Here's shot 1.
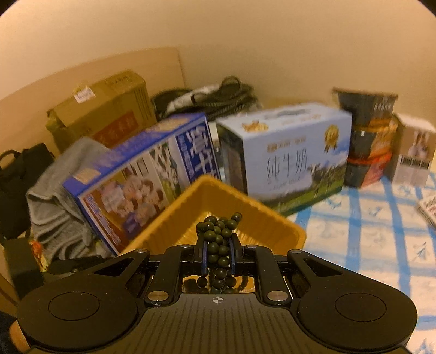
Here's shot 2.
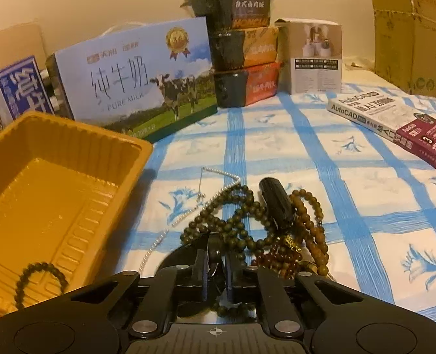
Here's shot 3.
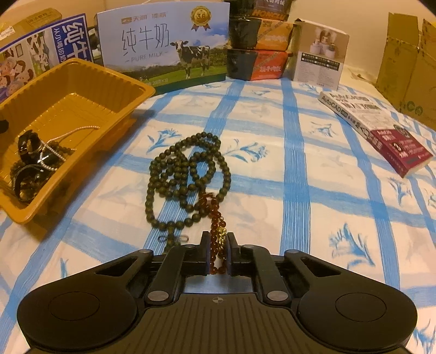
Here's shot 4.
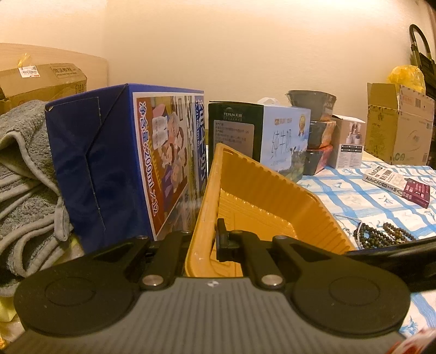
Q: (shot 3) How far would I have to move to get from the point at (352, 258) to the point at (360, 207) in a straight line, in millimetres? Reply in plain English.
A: I'd say 69 millimetres.
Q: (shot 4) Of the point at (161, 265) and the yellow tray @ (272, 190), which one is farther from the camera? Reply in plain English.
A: The yellow tray @ (272, 190).
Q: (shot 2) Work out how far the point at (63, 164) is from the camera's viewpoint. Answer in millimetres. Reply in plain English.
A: Looks like 298 millimetres.
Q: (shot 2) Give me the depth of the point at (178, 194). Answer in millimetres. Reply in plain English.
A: 277 millimetres.
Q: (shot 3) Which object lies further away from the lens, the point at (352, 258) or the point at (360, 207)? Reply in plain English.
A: The point at (360, 207) is further away.
